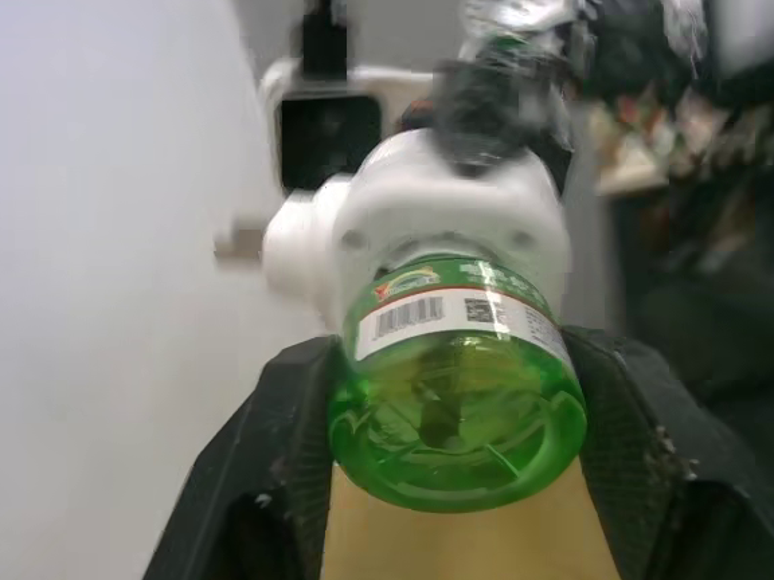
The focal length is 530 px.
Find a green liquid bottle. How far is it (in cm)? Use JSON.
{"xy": [457, 403], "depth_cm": 8.5}
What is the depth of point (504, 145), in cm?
12.2
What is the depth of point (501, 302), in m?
0.086
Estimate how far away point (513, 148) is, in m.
0.124
